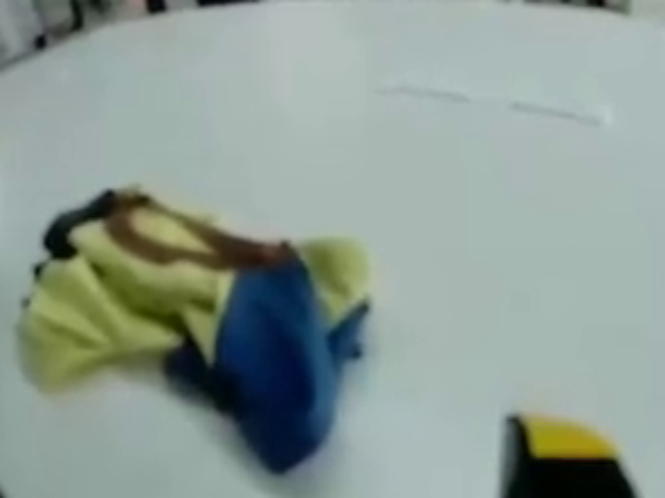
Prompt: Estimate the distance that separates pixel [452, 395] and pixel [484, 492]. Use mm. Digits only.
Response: 60

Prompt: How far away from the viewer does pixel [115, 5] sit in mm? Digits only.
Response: 4444

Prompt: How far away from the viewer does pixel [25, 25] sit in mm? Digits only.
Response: 4284

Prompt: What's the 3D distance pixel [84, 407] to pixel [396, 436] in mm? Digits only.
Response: 191

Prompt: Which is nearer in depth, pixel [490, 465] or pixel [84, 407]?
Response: pixel [490, 465]

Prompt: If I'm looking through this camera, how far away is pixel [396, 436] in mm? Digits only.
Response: 232

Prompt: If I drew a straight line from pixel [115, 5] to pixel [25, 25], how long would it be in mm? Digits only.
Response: 1208

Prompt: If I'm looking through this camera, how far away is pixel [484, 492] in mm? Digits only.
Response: 200

